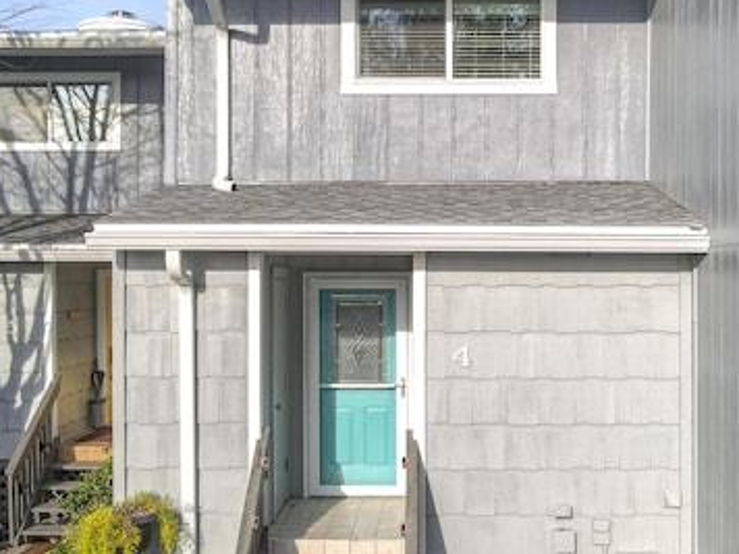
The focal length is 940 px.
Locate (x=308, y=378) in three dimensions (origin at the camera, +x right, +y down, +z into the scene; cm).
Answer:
(-53, 88, 815)

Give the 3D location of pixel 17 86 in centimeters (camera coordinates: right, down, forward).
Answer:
(-392, -213, 1069)

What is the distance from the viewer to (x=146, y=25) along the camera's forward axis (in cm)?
1110

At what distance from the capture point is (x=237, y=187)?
7798mm

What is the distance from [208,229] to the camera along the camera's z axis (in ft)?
21.6

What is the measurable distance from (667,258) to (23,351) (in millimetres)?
6566

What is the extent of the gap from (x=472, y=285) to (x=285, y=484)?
2.43 m

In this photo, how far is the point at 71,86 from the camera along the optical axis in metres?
10.7

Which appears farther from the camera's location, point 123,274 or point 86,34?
point 86,34

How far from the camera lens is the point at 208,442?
22.5 feet

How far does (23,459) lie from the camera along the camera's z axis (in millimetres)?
9021

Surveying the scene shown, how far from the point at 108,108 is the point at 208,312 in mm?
4661

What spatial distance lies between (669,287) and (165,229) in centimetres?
362

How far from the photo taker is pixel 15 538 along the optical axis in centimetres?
905

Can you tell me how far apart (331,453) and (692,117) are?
13.3 feet

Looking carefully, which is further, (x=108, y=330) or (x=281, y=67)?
(x=108, y=330)

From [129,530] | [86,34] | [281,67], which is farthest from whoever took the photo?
[86,34]

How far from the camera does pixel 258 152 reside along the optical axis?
792cm

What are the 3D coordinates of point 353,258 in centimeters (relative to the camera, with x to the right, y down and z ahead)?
(-13, -16, 807)

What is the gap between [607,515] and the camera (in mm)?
6687

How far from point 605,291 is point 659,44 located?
7.24 feet

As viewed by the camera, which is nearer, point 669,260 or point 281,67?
point 669,260

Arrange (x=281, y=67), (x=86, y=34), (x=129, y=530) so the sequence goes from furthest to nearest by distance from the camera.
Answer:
1. (x=86, y=34)
2. (x=281, y=67)
3. (x=129, y=530)
